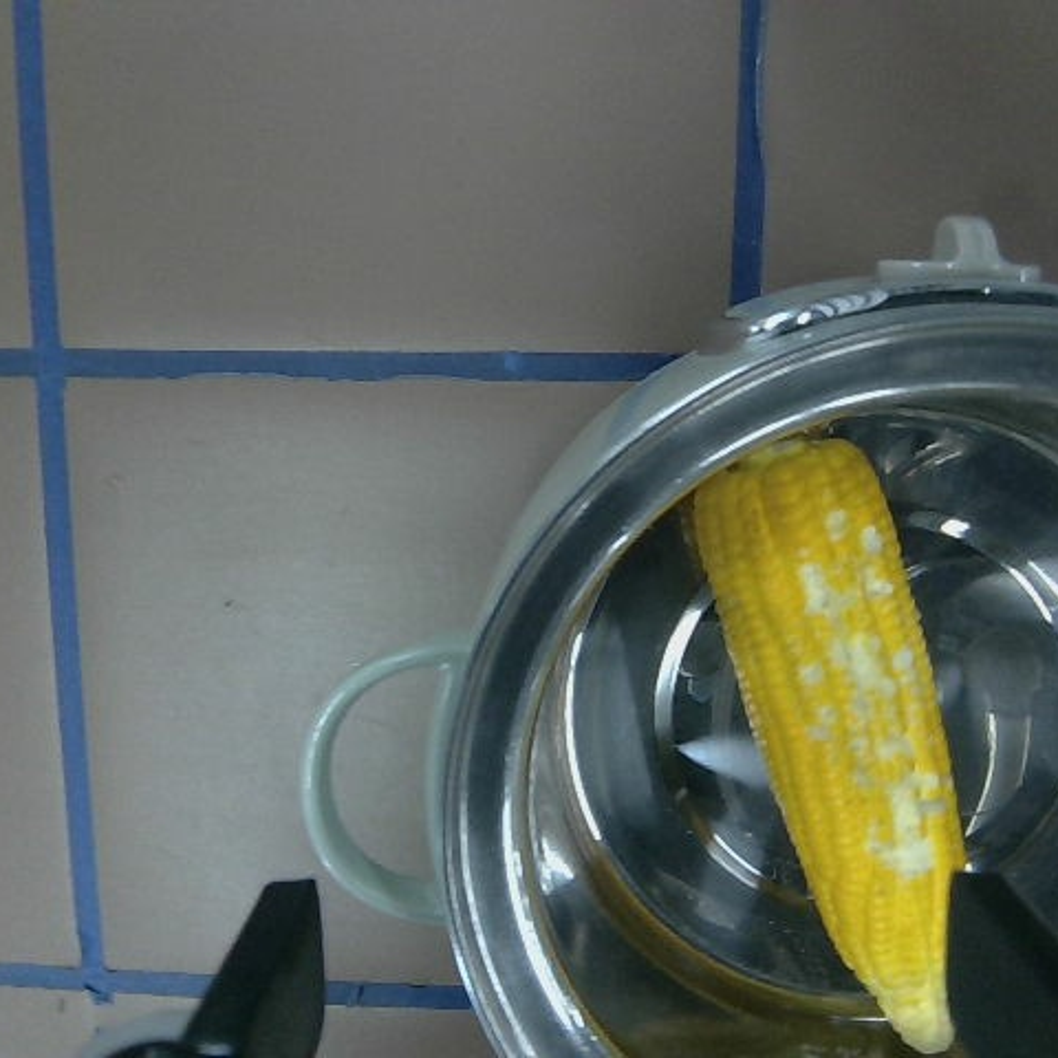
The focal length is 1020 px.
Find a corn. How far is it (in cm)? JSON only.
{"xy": [796, 541], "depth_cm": 26.4}
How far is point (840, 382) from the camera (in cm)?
22.1
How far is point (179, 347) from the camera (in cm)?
35.9
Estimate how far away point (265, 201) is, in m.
0.349
